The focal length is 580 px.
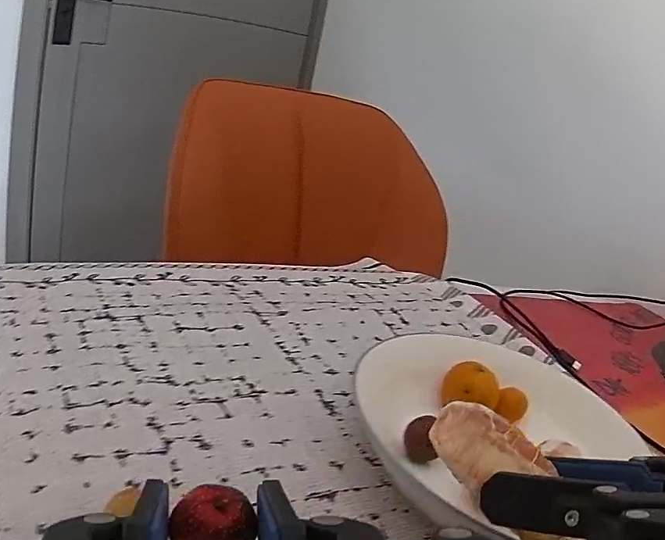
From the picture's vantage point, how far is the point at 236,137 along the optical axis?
0.75 metres

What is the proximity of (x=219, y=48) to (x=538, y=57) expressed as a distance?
0.93 m

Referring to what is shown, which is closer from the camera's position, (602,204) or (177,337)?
(177,337)

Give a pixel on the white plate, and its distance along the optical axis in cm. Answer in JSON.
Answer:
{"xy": [387, 374], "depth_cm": 34.5}

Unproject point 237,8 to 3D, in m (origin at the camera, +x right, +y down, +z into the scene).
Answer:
(-0.245, -0.782, 1.592)

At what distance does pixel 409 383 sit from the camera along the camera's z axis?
35.8 centimetres

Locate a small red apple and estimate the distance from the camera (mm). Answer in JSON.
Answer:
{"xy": [211, 524], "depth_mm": 116}

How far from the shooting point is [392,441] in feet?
1.01

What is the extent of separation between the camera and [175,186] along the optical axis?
66.7 cm

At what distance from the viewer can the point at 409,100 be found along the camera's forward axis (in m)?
1.43

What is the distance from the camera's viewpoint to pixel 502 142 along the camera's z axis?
1186 mm

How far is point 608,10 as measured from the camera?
0.93 meters

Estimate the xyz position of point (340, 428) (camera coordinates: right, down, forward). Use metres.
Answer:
(0.006, 0.091, 0.328)

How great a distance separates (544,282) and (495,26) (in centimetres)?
56.1

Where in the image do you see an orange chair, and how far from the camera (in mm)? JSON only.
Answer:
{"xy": [305, 179], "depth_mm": 860}

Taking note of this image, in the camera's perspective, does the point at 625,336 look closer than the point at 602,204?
Yes

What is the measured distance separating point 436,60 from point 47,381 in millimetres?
1266

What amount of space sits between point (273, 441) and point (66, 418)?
0.361 feet

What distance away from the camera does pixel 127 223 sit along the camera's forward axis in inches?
64.97

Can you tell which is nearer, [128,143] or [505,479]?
[505,479]
